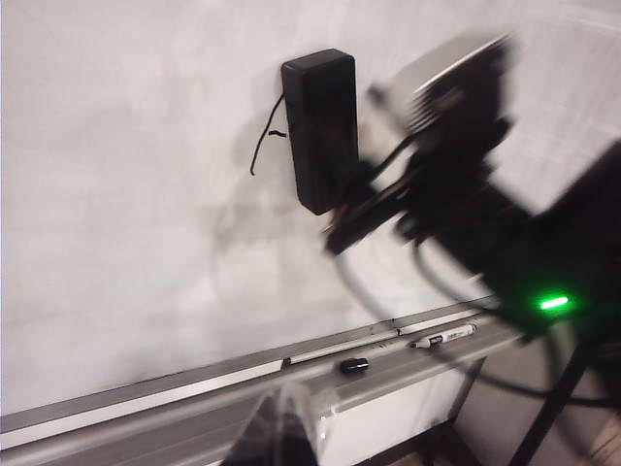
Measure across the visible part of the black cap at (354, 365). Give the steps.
True size ≈ 4.0 cm
Edge pixels: (338, 370), (368, 362)
Size in pixels = √((368 − 338)² + (370 − 362)²) = 31 px
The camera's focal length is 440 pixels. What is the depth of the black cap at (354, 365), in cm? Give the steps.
Depth = focal length × true size / size in pixels = 440 × 4.0 / 31 = 56.8 cm
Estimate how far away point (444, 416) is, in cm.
174.2
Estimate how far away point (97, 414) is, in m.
0.384
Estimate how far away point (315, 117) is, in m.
0.325
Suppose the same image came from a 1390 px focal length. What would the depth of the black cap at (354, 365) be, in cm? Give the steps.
Depth = focal length × true size / size in pixels = 1390 × 4.0 / 31 = 179.4 cm
